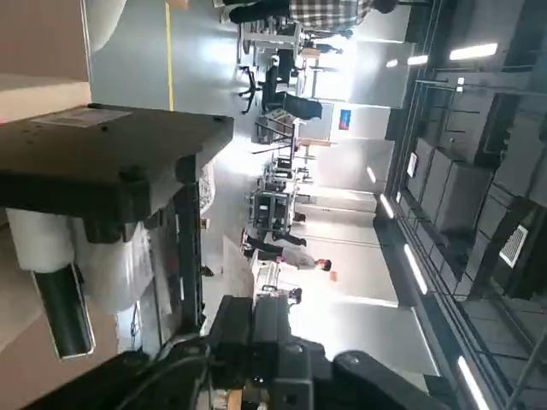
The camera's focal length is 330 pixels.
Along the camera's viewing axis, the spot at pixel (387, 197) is twenty-three feet out.
